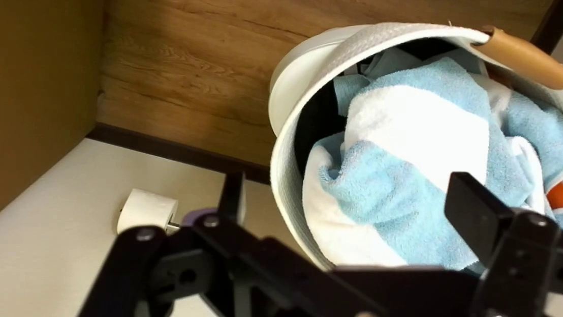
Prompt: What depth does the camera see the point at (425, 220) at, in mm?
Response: 441 mm

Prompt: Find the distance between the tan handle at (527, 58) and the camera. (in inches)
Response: 16.1 in

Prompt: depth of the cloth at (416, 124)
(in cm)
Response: 42.9 cm

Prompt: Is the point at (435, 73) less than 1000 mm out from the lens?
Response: Yes

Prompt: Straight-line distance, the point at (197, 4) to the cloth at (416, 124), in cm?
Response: 94.8 cm

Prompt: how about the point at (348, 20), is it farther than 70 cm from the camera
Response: Yes

